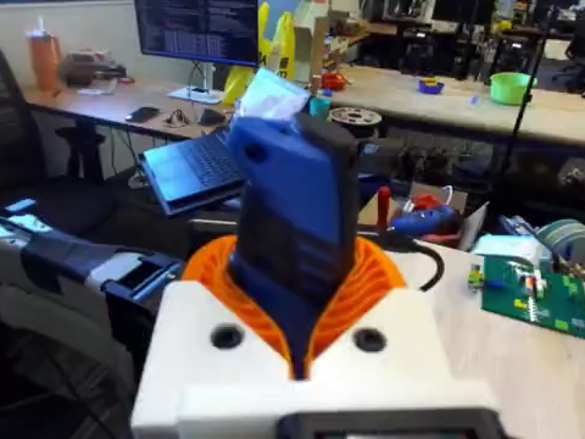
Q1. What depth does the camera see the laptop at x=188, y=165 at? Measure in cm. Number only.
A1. 112.2

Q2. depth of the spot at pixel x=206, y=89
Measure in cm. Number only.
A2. 205.0

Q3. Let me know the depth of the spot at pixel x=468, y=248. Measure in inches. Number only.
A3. 38.6

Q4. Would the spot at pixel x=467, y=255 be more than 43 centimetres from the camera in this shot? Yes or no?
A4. yes

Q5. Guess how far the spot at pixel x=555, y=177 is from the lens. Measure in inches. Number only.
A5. 94.5

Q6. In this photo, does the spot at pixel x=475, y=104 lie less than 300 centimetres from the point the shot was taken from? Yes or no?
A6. yes

